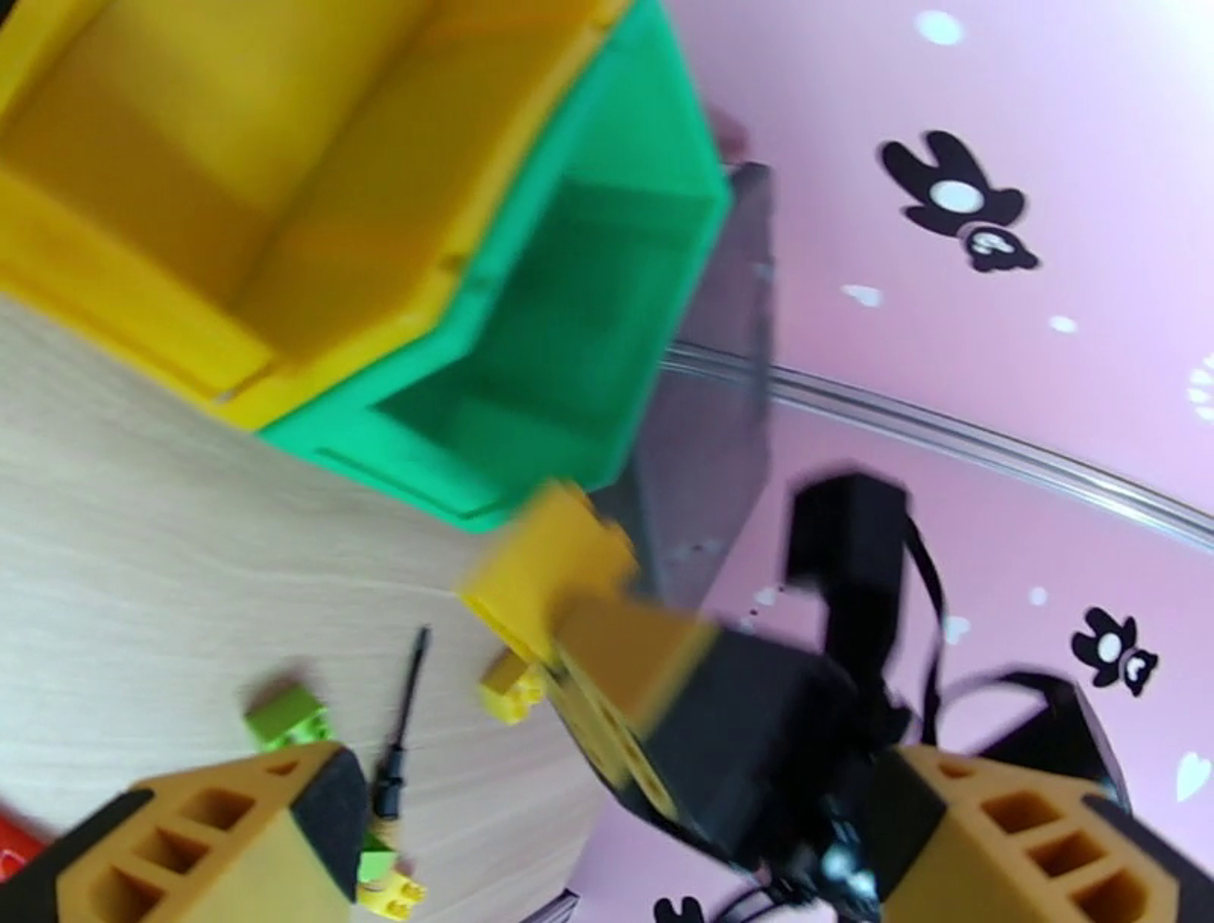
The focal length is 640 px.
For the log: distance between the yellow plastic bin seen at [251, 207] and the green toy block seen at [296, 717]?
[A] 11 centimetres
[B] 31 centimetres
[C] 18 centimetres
[C] 18 centimetres
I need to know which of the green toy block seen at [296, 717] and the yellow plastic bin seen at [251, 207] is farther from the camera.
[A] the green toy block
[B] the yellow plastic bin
[A] the green toy block
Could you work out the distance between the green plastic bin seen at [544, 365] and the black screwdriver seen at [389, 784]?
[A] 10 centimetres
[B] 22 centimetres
[B] 22 centimetres
